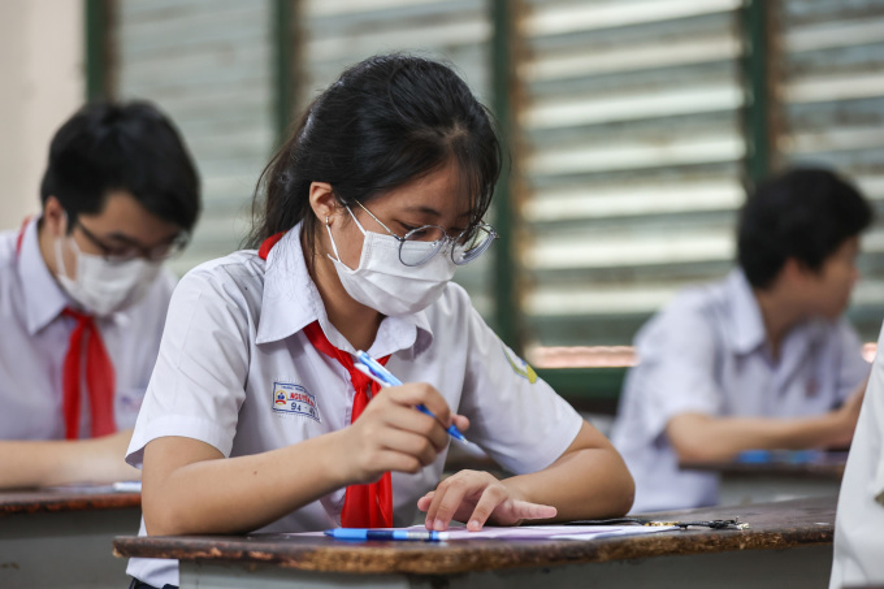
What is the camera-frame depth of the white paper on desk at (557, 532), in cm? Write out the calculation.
Edges: (405, 529), (676, 529)
True size parallel to the image plane ≈ 32.0 cm
Size in pixels = 676 - 405 = 271 px
Focal length ≈ 2200 px
Distance from the camera = focal length * true size / size in pixels = 2200 * 32.0 / 271 = 259.8 cm
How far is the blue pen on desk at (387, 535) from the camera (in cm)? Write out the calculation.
Edges: (324, 534), (449, 535)
True size parallel to the image plane ≈ 13.6 cm
Size in pixels = sqrt((449 - 324)^2 + (535 - 534)^2) = 125 px
Distance from the camera = focal length * true size / size in pixels = 2200 * 13.6 / 125 = 239.4 cm
